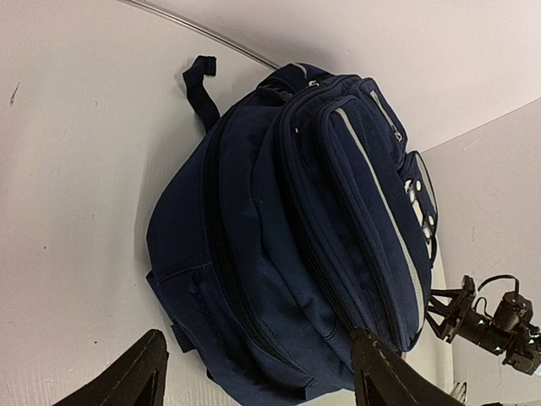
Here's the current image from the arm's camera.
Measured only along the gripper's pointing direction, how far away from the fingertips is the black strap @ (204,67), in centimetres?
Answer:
30.3
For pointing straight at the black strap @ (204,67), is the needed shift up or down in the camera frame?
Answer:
up
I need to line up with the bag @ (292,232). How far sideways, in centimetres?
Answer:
right by 1.6
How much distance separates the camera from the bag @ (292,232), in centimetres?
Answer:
16.5
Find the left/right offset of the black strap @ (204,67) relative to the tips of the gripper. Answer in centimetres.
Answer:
left by 7.5
